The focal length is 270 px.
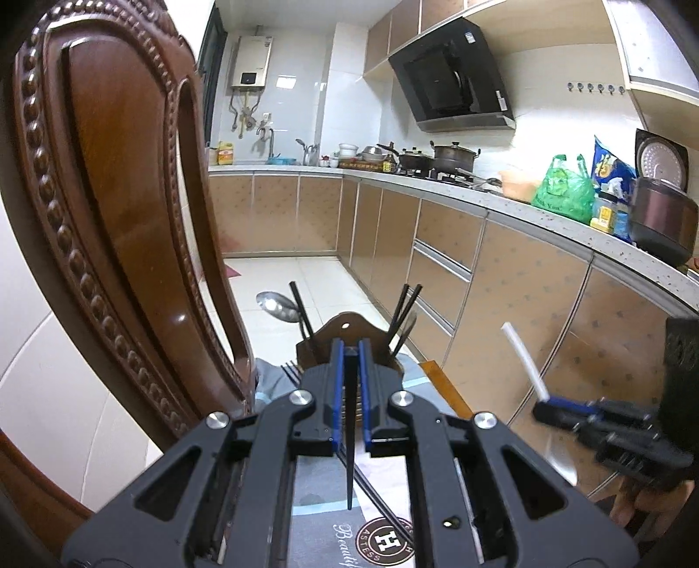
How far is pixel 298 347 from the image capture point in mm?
368

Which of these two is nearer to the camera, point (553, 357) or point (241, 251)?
point (553, 357)

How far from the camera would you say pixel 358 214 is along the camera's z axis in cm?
188.9

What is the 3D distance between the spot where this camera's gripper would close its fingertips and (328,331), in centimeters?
24.4

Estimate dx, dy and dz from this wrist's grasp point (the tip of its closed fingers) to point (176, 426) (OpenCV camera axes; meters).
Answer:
(-0.126, 0.073, 0.011)

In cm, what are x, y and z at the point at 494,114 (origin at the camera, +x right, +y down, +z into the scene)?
(77.6, -87.8, 109.9)

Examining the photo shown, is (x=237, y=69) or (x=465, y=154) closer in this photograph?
(x=465, y=154)

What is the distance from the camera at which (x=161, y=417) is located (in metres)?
0.130

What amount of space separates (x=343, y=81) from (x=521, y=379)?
2559 millimetres

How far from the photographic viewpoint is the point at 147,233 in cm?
16.5

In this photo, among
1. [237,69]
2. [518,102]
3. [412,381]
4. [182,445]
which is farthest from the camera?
[237,69]

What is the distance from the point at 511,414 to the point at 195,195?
3.233 feet

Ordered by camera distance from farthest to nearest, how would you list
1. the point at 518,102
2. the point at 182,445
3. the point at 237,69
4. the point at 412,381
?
the point at 237,69
the point at 518,102
the point at 412,381
the point at 182,445

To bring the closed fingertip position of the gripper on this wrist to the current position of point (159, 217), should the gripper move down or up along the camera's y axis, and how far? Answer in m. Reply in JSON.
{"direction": "up", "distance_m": 0.087}

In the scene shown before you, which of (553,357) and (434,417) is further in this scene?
(553,357)

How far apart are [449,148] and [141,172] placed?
1474 mm

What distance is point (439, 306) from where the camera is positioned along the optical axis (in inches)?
41.85

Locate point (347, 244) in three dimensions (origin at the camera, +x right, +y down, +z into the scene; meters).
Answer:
(-0.020, -0.265, 2.147)

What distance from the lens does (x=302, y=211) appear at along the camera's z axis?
221.5 centimetres

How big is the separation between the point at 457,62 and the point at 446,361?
5.222 ft

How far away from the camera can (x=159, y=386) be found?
0.138m

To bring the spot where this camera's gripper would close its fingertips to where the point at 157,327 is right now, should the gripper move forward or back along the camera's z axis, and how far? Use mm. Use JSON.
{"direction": "forward", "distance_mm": 31}

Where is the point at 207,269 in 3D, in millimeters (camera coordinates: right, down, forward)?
(-202, -10, 342)

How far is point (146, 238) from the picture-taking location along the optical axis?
0.535ft

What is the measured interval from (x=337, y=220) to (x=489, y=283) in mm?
1719

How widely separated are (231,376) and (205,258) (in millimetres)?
164

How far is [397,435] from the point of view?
2.68 inches
